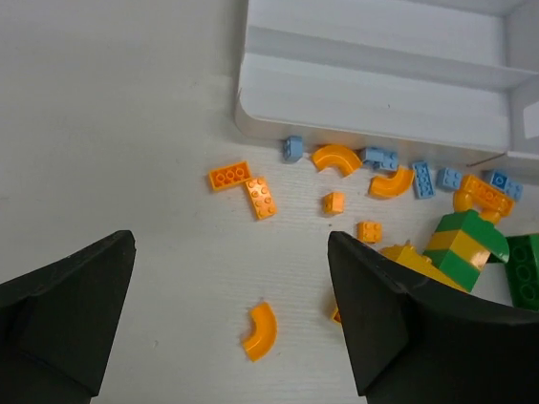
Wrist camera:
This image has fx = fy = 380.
(1) Right or left: which way to slide the gripper toward the green brick near (x=444, y=260)?
A. right
B. left
Solution: A
(2) how far do the fingers have to go forward to get to the green brick near (x=444, y=260)
Roughly is fine.
Solution: 2 inches
